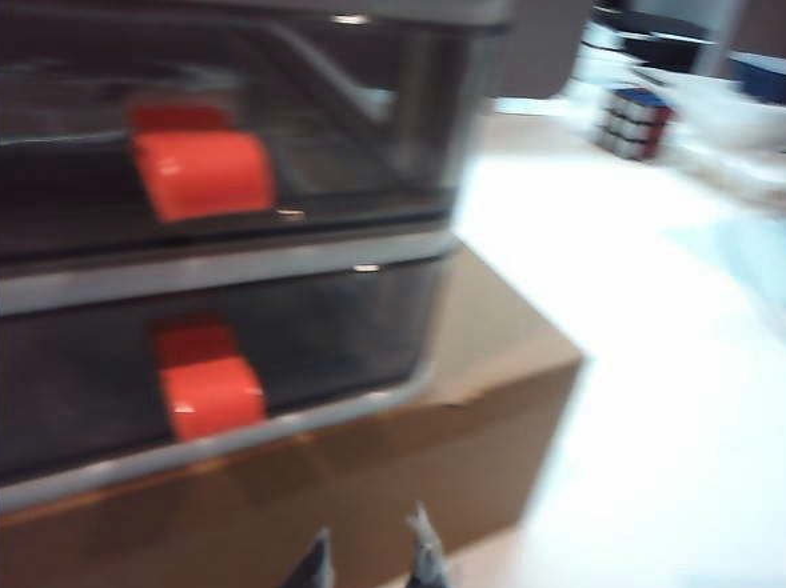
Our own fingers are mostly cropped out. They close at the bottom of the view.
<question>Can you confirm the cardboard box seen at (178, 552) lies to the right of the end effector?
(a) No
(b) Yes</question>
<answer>a</answer>
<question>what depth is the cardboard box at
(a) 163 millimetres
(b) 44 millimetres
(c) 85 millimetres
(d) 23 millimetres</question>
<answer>a</answer>
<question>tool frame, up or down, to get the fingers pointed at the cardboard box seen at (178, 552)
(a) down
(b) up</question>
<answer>a</answer>
